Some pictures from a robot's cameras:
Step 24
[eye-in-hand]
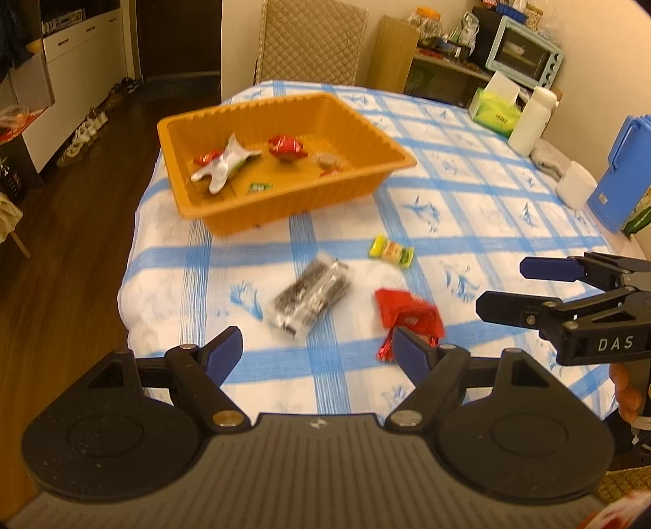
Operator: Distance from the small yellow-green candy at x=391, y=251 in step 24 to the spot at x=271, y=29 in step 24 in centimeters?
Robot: 110.9
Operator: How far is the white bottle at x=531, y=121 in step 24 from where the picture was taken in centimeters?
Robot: 53.4
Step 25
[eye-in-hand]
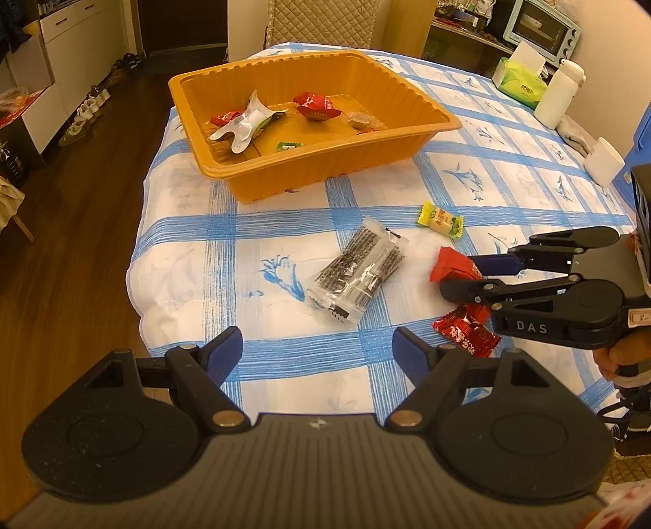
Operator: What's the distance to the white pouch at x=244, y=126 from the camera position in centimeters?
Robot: 29.7
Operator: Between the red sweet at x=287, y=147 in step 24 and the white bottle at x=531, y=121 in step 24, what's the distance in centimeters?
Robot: 59.6
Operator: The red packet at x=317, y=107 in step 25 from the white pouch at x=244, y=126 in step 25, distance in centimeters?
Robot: 9.0
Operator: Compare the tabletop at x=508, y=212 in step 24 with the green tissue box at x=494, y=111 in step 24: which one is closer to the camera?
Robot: tabletop
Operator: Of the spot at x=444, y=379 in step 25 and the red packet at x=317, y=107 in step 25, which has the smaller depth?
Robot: spot at x=444, y=379 in step 25
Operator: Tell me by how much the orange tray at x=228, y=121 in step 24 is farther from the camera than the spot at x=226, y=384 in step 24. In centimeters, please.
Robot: 16.2
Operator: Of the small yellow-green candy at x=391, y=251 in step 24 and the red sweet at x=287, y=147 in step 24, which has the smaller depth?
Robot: small yellow-green candy
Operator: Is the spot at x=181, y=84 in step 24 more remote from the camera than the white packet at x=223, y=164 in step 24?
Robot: Yes.
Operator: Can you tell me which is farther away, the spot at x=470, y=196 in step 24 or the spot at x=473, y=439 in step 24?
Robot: spot at x=470, y=196 in step 24
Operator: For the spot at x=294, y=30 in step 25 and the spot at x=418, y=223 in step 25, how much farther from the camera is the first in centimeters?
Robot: 66.4
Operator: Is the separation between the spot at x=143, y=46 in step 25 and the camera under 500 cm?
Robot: Yes.
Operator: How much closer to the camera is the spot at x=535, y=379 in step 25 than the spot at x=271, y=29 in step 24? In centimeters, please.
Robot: 86.3
